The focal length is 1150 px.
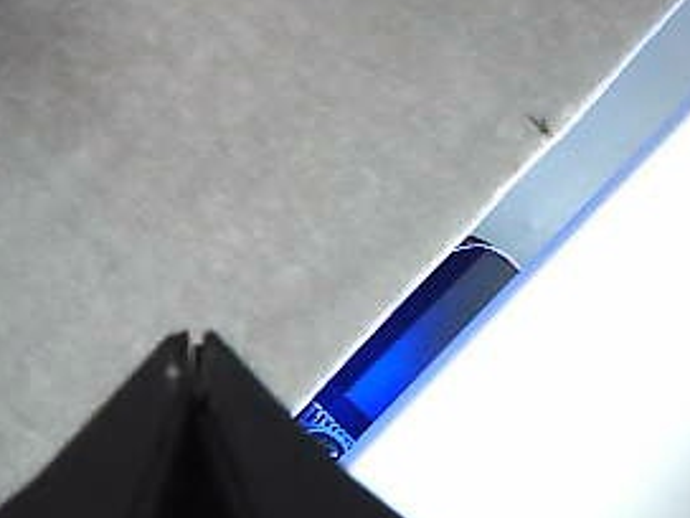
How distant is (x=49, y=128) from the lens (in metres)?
0.398

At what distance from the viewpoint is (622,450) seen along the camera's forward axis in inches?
17.67

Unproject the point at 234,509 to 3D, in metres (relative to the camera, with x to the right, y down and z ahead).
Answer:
(-0.009, 0.020, 0.095)

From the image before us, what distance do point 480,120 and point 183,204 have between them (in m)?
0.115

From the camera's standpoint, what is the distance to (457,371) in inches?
17.14

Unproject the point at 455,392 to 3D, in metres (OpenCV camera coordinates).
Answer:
(0.039, 0.048, 0.434)

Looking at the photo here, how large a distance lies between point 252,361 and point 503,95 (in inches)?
5.39

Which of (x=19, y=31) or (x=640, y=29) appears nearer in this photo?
(x=19, y=31)

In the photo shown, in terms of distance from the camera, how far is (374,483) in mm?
426

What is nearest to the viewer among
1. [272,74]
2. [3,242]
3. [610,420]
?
[3,242]

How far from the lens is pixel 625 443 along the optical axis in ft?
1.473

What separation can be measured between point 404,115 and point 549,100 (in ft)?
0.183

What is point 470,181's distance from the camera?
43.2 cm

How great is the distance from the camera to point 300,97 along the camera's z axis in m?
0.420

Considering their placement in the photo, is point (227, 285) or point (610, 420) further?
point (610, 420)

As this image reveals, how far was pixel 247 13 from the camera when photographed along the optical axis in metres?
0.419

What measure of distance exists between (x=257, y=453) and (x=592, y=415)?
0.359m

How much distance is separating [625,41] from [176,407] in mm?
375

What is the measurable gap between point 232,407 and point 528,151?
0.341 m

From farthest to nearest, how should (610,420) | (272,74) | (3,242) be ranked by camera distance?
1. (610,420)
2. (272,74)
3. (3,242)

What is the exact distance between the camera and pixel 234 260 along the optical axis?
1.342 feet

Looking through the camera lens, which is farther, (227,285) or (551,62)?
(551,62)

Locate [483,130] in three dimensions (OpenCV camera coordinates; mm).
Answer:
(51, -48, 435)
